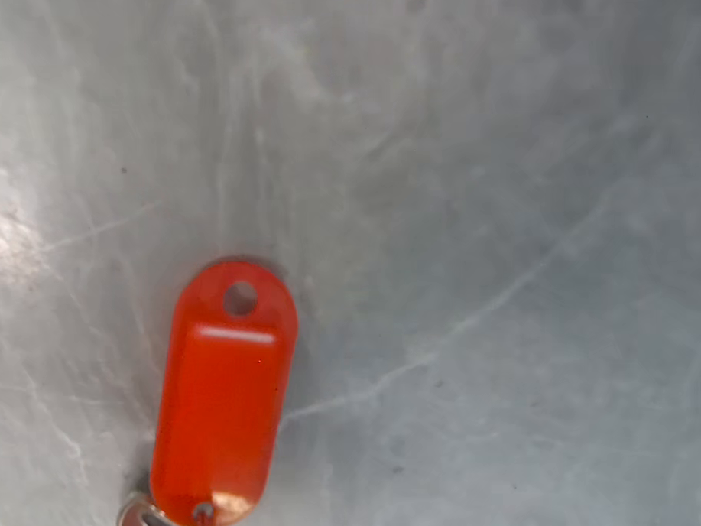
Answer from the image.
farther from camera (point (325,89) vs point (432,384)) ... point (432,384)
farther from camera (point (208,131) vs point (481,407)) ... point (481,407)
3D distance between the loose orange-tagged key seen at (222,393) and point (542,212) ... 6.1 centimeters
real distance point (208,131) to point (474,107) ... 4.0 centimeters
